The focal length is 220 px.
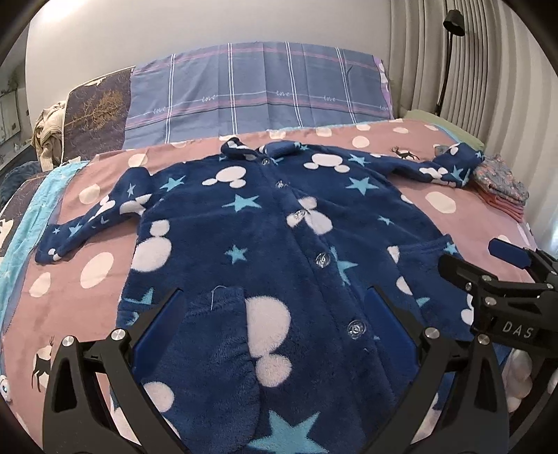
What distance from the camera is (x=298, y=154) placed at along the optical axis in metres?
0.444

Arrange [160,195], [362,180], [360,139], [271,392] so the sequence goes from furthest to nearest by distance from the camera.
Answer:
[360,139] > [362,180] > [160,195] > [271,392]

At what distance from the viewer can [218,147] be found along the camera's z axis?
70.1 centimetres

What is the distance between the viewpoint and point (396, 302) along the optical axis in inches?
7.21

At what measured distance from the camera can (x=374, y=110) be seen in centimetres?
99.8

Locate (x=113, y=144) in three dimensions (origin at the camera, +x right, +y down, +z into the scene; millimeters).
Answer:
(-796, -404, 762)

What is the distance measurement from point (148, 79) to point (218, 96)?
0.427 metres

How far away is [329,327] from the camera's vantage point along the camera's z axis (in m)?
0.163

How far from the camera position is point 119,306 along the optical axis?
166mm

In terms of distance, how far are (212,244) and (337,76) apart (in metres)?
1.167

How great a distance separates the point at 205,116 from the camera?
84.5 cm

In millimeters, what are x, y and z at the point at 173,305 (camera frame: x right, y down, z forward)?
(-53, 39, 95)

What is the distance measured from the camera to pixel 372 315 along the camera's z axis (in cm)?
10.0

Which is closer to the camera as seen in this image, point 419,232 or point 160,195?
point 419,232

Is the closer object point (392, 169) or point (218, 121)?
point (392, 169)

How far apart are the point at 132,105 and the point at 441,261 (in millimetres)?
1242

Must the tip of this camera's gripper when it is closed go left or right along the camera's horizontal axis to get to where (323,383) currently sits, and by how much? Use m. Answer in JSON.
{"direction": "right", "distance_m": 0.035}

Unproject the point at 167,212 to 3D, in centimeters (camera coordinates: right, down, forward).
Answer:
(-16.0, -2.2, 28.5)

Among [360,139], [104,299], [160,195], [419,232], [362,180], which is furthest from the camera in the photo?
[360,139]

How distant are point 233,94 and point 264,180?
2.488ft

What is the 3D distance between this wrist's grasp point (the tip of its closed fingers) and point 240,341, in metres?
0.068

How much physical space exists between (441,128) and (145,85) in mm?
1463

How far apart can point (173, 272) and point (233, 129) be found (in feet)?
2.684

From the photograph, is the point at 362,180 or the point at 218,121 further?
the point at 218,121

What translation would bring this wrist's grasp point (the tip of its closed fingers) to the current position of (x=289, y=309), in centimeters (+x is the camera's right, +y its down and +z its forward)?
(1.2, 3.7, 4.9)

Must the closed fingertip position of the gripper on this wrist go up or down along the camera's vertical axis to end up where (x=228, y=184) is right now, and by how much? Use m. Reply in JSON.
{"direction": "up", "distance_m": 0.108}

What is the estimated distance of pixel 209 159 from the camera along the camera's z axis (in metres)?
0.445
